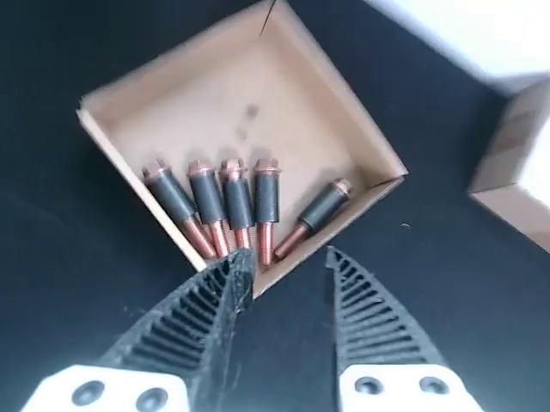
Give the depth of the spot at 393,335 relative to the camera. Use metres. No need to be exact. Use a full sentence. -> Measured from the camera, the spot at 393,335 is 0.09 metres away.
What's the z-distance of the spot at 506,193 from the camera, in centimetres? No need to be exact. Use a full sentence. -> Relative to the camera, the spot at 506,193 sits at a depth of 32 centimetres.
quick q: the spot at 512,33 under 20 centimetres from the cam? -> Nope
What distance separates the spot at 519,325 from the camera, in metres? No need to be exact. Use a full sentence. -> From where the picture was taken, the spot at 519,325 is about 0.34 metres away.
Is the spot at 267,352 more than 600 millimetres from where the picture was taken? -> Nope
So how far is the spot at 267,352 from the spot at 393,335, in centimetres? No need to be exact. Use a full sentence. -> The direct distance between the spot at 267,352 and the spot at 393,335 works out to 21 centimetres.
